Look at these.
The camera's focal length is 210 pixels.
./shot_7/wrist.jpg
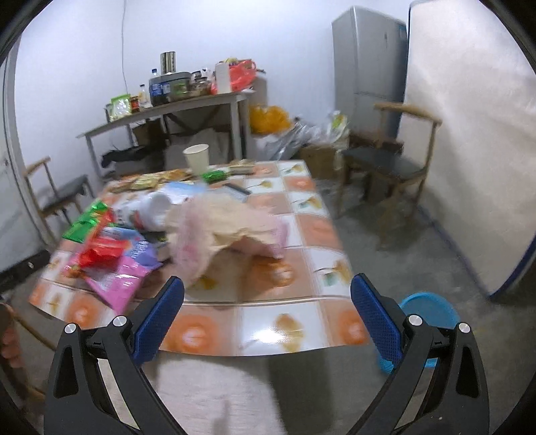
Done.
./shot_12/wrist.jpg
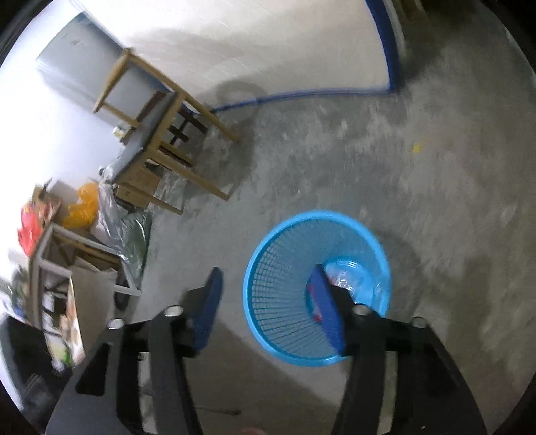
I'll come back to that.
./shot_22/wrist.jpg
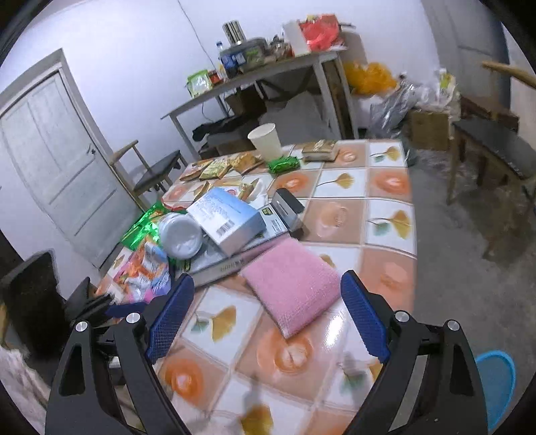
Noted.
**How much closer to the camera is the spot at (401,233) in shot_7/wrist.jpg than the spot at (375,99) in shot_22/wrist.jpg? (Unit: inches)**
7.5

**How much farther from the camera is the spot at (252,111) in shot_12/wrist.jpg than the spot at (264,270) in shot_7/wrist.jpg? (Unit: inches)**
27.9

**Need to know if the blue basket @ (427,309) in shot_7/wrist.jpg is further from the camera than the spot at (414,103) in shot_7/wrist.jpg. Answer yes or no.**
no

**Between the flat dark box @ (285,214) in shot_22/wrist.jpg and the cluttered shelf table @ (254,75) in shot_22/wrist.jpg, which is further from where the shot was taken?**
cluttered shelf table

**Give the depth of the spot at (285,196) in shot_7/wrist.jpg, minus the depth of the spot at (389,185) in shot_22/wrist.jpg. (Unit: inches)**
6.2

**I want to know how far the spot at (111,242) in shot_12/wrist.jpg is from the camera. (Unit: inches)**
41.4

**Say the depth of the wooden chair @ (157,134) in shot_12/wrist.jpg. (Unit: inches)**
21.7

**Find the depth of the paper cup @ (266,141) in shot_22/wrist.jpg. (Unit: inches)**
18.5

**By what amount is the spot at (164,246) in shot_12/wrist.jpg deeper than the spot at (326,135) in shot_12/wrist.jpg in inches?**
13.7

